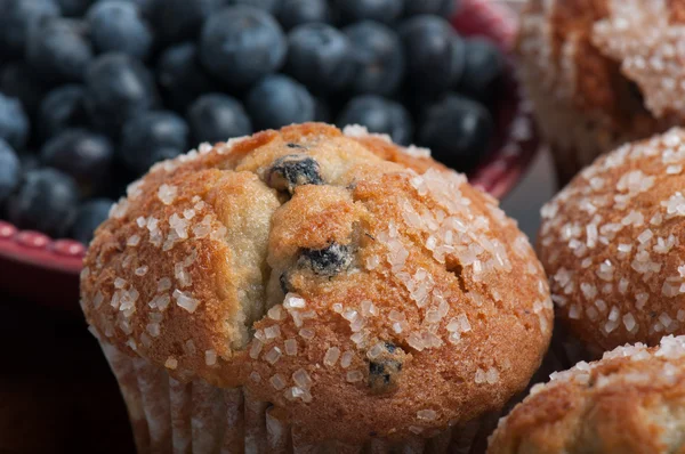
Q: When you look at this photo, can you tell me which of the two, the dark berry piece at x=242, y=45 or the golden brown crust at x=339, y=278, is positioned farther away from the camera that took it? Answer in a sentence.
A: Of the dark berry piece at x=242, y=45 and the golden brown crust at x=339, y=278, the more distant from the viewpoint is the dark berry piece.
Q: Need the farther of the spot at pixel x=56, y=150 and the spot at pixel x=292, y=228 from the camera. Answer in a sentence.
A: Of the two, the spot at pixel x=56, y=150 and the spot at pixel x=292, y=228, the farther is the spot at pixel x=56, y=150.
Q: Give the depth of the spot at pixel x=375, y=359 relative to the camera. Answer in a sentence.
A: Measured from the camera, the spot at pixel x=375, y=359 is 8 in away.
